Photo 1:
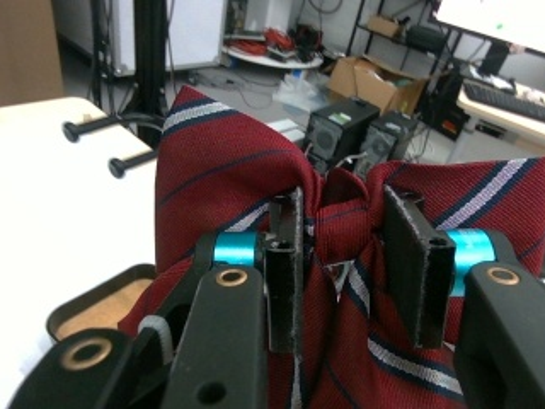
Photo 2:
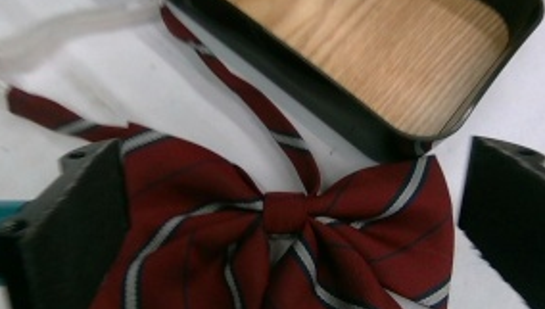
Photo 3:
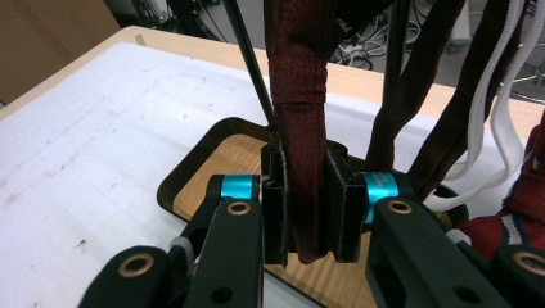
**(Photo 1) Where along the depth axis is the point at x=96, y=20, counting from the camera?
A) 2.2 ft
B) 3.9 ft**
B

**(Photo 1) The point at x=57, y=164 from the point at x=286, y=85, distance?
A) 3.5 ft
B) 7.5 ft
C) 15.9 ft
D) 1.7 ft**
B

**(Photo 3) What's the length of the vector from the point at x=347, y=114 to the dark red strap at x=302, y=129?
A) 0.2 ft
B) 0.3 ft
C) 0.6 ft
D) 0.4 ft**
C

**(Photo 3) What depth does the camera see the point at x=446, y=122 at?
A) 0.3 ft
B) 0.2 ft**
A

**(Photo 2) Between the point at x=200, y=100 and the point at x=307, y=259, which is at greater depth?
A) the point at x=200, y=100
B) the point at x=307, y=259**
A

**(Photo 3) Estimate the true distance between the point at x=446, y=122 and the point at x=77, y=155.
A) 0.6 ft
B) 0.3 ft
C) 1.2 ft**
C

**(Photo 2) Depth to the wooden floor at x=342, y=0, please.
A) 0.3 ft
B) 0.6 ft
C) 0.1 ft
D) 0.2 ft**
B

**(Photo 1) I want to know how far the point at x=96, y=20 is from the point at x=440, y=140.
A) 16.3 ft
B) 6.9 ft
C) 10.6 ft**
B

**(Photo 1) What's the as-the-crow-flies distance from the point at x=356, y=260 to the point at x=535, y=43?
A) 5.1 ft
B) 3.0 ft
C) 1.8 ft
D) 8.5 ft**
A

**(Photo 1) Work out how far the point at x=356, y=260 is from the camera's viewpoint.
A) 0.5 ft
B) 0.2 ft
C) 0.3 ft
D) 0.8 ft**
C

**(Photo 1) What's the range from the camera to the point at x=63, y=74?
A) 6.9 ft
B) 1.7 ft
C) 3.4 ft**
A

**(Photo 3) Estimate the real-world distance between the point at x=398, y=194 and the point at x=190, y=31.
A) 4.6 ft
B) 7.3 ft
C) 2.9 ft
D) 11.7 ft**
A

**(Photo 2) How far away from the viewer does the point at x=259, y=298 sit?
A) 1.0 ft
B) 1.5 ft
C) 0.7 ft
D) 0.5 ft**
D

